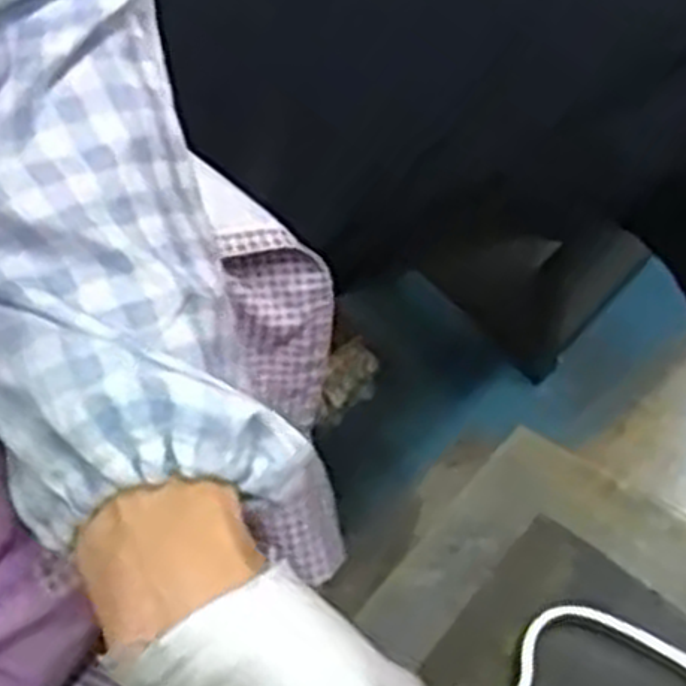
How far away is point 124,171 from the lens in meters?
0.379

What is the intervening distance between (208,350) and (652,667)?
18.8 cm

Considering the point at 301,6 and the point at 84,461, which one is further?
the point at 301,6

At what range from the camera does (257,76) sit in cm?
52.0

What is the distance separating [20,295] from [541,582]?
0.211 metres

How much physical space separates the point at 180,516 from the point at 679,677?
18.5 cm

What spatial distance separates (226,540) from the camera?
35.0 centimetres

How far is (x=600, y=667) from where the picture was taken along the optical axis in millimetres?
416

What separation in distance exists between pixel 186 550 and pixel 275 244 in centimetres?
17.8

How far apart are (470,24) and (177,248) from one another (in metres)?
0.201

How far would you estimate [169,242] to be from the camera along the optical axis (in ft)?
1.279

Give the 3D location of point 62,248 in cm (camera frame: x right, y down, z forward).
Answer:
(-8.7, -3.0, 36.7)

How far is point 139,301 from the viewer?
36.8cm

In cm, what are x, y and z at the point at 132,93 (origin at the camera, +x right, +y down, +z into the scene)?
(-7.1, -8.5, 39.4)

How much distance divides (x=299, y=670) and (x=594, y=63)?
11.95 inches

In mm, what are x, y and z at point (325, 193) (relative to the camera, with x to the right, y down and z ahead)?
(-8, -68, 532)

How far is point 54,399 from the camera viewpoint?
1.128 ft

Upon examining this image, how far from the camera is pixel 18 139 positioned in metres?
0.362

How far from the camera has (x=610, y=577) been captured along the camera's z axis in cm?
42.8
